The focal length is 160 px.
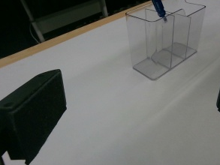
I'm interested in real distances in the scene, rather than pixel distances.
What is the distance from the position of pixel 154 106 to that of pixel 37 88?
0.188 meters

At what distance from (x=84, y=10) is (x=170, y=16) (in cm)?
179.1

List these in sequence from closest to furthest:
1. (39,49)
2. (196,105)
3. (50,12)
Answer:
(196,105) → (39,49) → (50,12)

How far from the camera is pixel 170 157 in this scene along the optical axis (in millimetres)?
176

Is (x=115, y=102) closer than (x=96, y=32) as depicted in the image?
Yes

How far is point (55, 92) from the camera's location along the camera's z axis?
0.085m

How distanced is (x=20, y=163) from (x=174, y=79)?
0.248 meters

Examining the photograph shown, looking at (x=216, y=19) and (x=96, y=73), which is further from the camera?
(x=216, y=19)

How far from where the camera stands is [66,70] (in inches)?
13.73

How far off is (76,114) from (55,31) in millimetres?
1886

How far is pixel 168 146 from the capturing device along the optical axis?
18.5cm

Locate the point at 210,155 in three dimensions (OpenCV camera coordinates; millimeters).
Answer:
(111, 81, 166)

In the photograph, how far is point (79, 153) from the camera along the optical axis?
0.205 metres

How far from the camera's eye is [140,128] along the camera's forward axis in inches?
8.32

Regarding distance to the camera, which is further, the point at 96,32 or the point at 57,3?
the point at 57,3

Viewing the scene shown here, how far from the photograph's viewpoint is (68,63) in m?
0.371

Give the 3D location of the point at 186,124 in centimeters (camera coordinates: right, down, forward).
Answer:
(9.9, 5.4, 20.1)

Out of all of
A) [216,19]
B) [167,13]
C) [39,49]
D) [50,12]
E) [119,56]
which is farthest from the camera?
[50,12]

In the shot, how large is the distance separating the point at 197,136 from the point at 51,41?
48.0 cm

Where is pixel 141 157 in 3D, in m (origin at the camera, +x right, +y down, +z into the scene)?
(0.036, 0.086, 0.184)

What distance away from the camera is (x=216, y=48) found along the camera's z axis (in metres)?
0.306

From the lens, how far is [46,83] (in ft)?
0.263

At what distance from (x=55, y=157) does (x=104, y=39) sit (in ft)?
0.992
